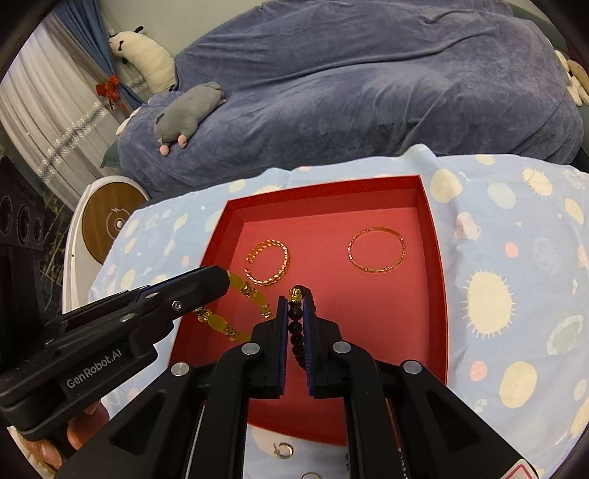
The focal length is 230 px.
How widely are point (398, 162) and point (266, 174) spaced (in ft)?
0.697

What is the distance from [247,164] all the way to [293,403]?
2.726 ft

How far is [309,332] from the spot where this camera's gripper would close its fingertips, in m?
0.039

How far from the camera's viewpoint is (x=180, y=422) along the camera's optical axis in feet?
0.148

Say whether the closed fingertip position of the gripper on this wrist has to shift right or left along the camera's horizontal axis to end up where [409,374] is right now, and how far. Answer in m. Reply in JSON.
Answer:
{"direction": "right", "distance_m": 0.037}

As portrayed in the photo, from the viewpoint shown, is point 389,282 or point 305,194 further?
point 305,194

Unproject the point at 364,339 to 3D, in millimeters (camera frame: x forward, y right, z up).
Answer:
(187, 61, -82)

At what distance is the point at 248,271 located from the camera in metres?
0.274

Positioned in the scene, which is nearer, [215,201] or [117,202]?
[215,201]

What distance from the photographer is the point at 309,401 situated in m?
0.170

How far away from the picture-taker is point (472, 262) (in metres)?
0.170

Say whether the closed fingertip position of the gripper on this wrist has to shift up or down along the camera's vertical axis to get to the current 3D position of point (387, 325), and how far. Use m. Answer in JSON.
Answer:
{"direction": "down", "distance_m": 0.033}

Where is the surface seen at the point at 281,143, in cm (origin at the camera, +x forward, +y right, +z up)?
(73.4, -4.9, 36.3)

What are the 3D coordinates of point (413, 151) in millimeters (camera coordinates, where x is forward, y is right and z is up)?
(270, 166, 135)

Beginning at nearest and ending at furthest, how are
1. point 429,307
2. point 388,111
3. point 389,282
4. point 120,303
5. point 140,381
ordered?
point 120,303, point 429,307, point 389,282, point 140,381, point 388,111

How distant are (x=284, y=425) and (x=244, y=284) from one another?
0.447ft

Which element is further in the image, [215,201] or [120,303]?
[215,201]

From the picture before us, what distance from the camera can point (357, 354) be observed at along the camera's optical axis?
0.241ft

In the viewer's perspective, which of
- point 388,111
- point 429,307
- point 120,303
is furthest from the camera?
point 388,111

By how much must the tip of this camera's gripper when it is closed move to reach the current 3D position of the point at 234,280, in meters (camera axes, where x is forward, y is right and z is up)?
(0.009, -0.040, 0.016)

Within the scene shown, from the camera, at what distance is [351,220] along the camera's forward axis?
262mm

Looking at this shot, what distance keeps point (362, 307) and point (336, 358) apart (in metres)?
0.139

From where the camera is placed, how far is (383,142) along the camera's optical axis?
65.4 centimetres

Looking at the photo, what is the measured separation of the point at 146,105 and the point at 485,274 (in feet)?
5.414

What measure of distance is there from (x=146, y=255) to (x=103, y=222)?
0.773 metres

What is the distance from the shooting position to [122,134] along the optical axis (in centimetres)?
87.7

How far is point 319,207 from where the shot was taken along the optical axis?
0.274 metres
